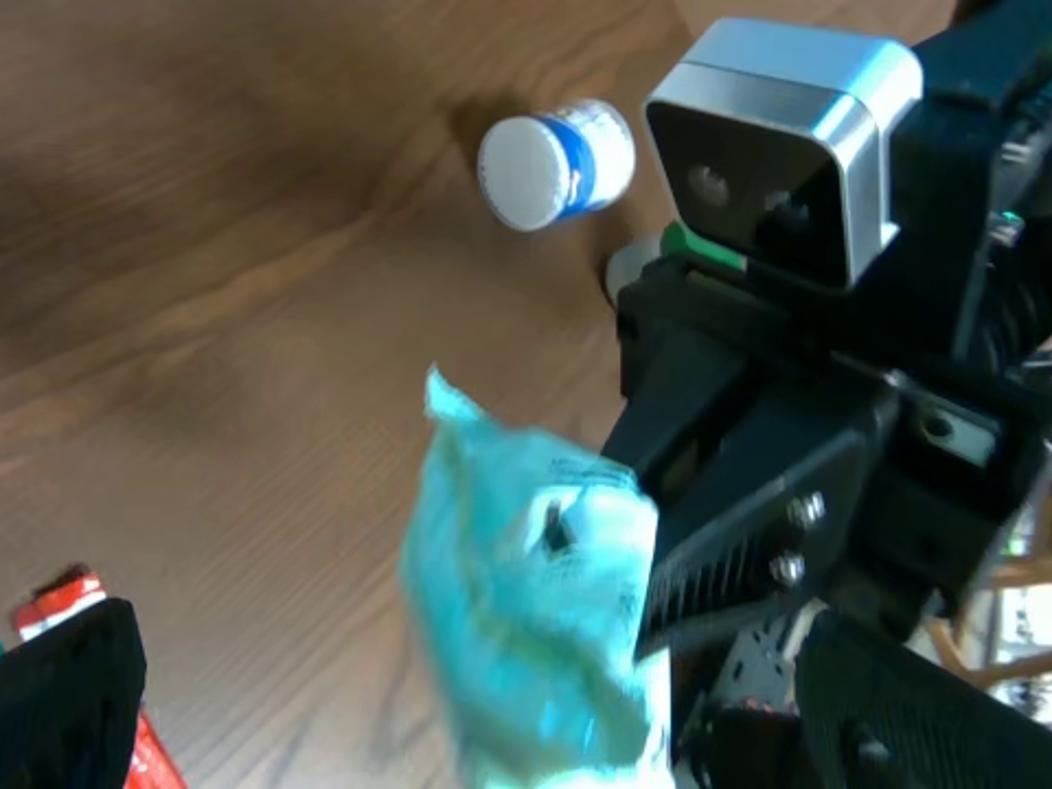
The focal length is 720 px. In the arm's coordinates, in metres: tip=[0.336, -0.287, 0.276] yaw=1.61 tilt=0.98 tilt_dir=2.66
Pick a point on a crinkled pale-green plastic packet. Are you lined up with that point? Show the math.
Crinkled pale-green plastic packet: pixel (531, 529)
Going straight down, the gripper lands at: (93, 645)
Error right in the picture ≈ 0.018 m
Error up in the picture ≈ 0.019 m
Picture right, in the arm's axes = (cos(yaw), sin(yaw)) = (cos(1.61), sin(1.61)) = (-0.039, 0.999)
Picture up, in the arm's axes = (-sin(yaw), cos(yaw)) = (-0.999, -0.039)
Move = error right · picture right + error up · picture up = 0.018 · (-0.039, 0.999) + 0.019 · (-0.999, -0.039) = (-0.020, 0.017) m
Goal = tip + move = (0.336, -0.287) + (-0.020, 0.017) = (0.316, -0.270) m
Distance to move = √((-0.020)² + 0.017²) = 0.026 m
Lined up (within 0.02 m)? 0.026 ≥ 0.02, so no
